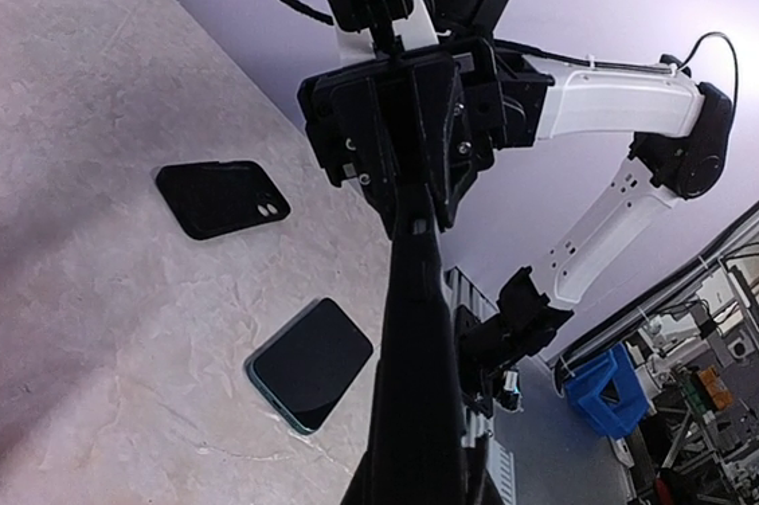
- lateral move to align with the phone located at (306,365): 3in left
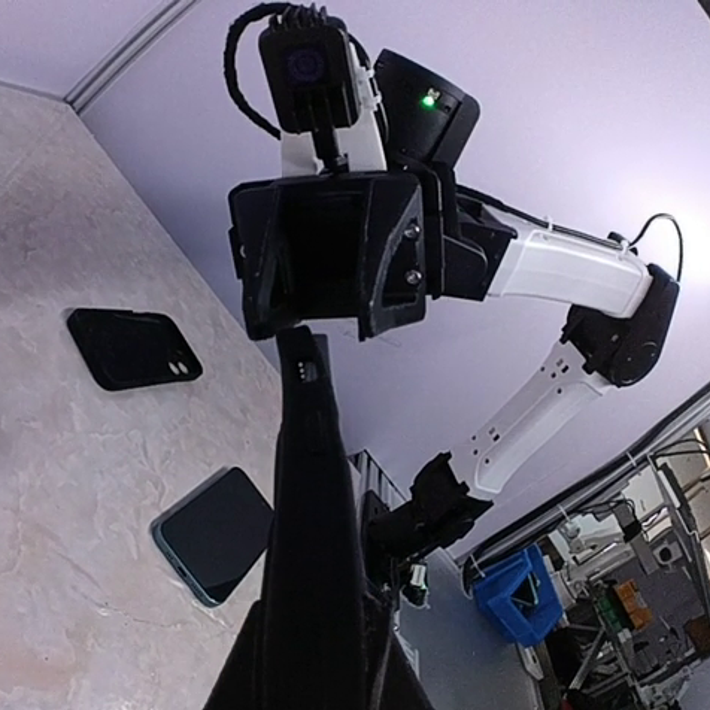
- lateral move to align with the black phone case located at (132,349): 6in left
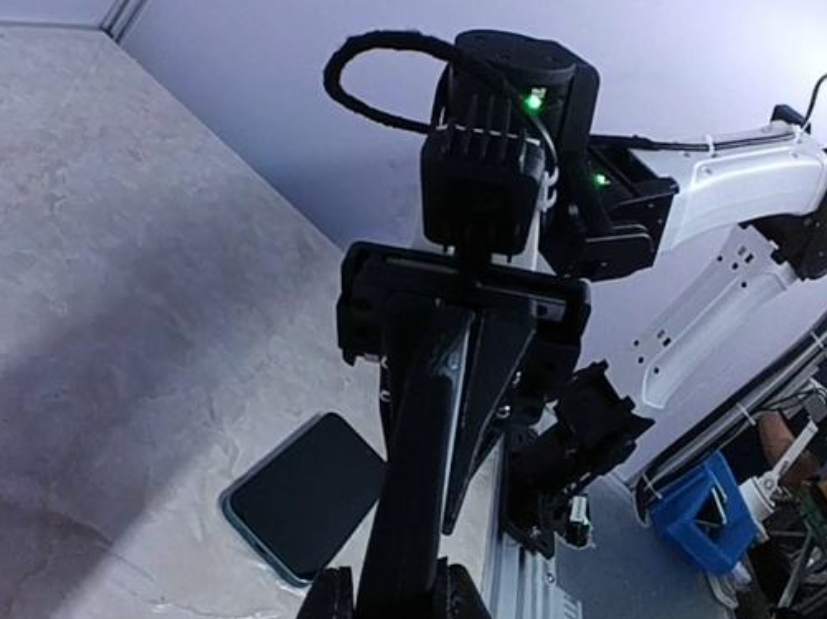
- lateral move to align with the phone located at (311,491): 2in left
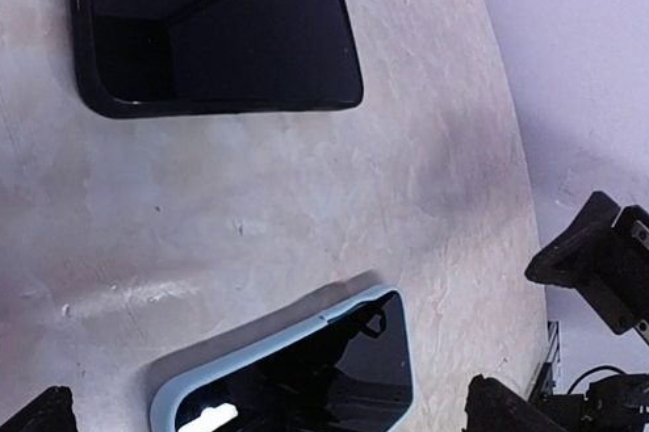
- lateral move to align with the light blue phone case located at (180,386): 1in left
